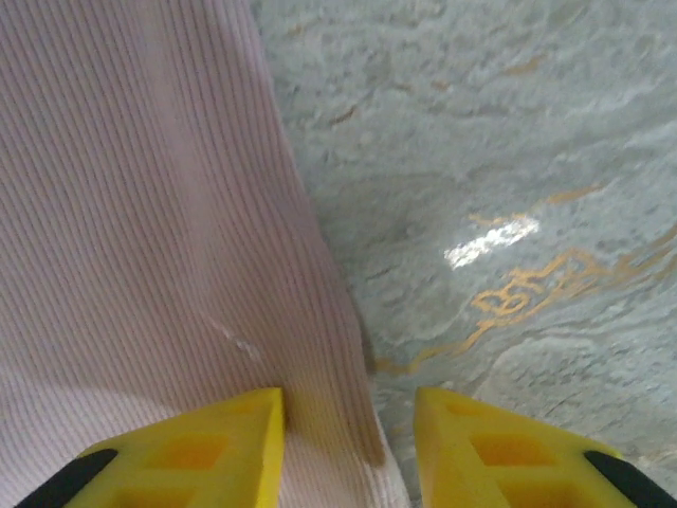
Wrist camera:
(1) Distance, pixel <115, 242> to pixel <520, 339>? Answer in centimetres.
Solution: My estimate is 8.9 cm.
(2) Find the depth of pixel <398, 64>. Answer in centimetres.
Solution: Somewhere near 7.5 cm.
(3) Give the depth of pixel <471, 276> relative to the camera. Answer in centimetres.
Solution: I'd estimate 8.9 cm.
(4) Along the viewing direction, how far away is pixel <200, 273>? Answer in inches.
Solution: I'd say 3.4 in.
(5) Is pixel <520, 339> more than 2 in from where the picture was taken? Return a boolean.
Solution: true
